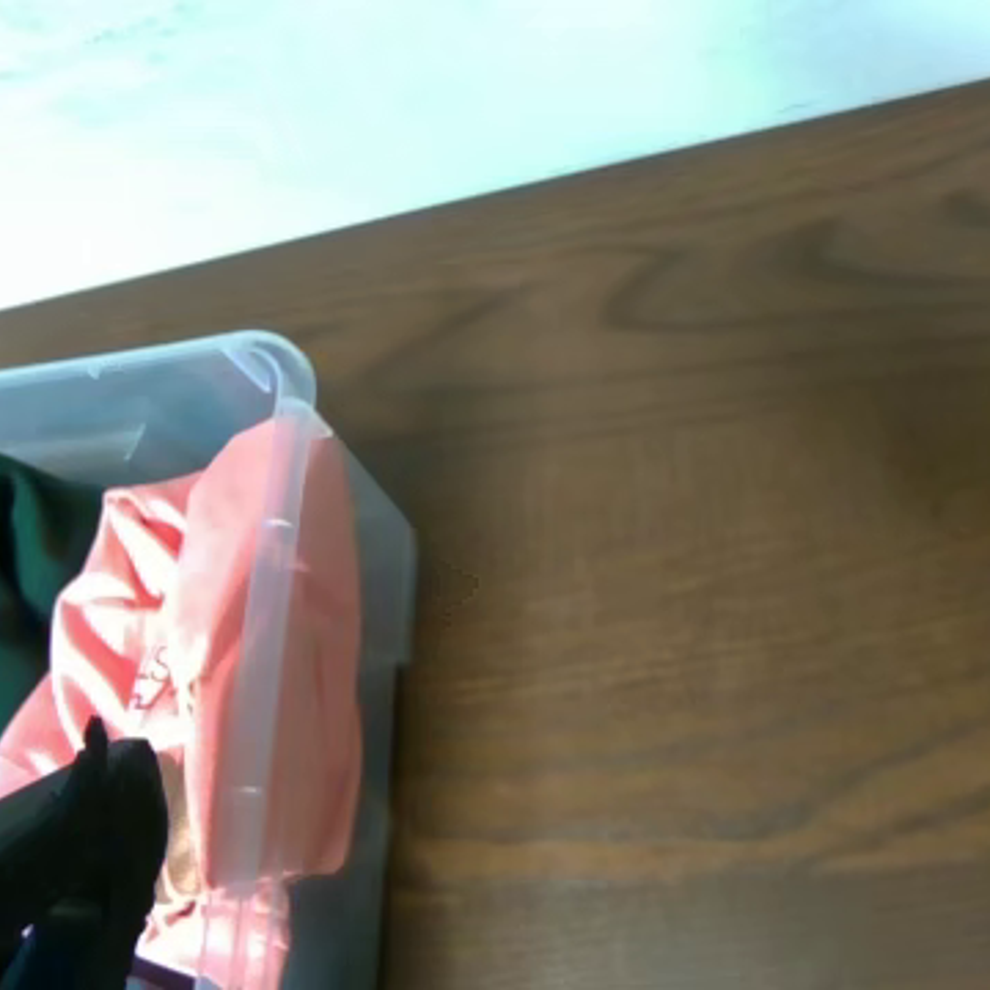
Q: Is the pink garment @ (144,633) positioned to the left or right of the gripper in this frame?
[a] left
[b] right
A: a
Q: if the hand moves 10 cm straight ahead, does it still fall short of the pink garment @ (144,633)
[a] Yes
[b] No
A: a
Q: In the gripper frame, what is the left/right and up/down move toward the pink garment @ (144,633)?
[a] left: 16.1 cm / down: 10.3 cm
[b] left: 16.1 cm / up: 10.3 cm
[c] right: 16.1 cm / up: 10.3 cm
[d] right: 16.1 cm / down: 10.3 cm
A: a
